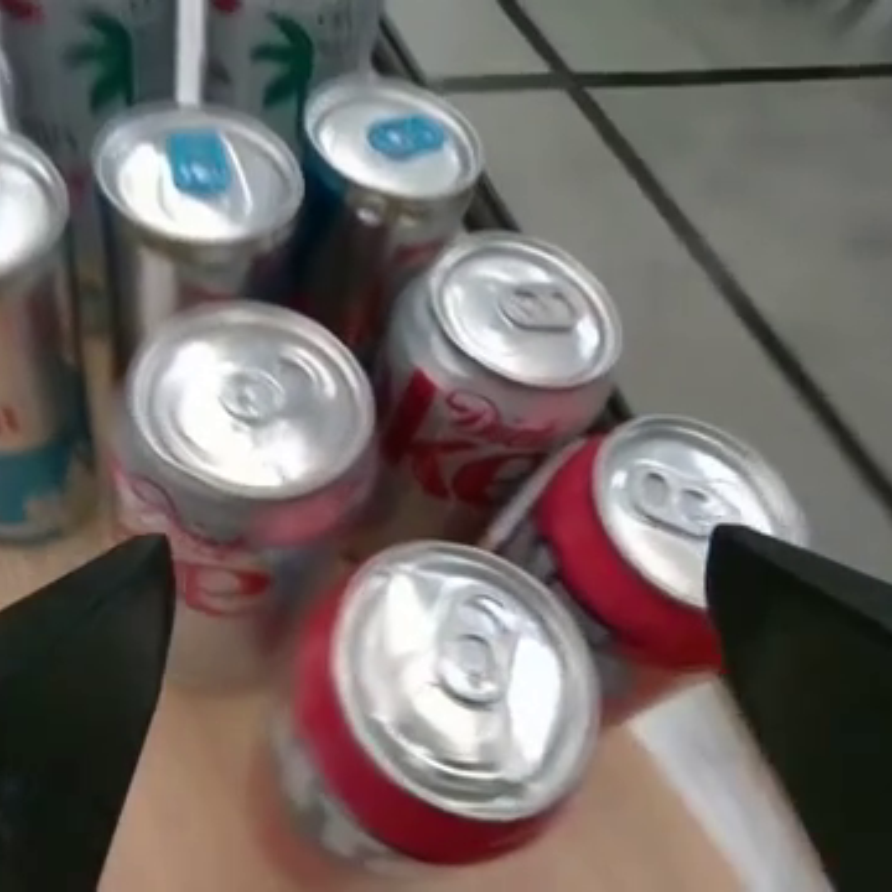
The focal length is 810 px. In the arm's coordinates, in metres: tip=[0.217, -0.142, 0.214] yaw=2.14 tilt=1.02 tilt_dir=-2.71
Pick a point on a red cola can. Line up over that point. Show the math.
Red cola can: pixel (439, 717)
Going straight down, the gripper lands at: (346, 716)
Offset right in the image ≈ 0.017 m
Offset up in the image ≈ 0.000 m
Image right, in the arm's axes = (cos(yaw), sin(yaw)) = (cos(2.14), sin(2.14)) = (-0.539, 0.842)
Image up, in the arm's axes = (-sin(yaw), cos(yaw)) = (-0.842, -0.539)
Move = offset right × image right + offset up × image up = 0.017 × (-0.539, 0.842) + 0.000 × (-0.842, -0.539) = (-0.009, 0.014) m
Goal = tip + move = (0.217, -0.142) + (-0.009, 0.014) = (0.208, -0.128) m
Distance to move = √((-0.009)² + 0.014²) = 0.017 m
Lined up already (within 0.02 m)? 0.017 < 0.02, so yes
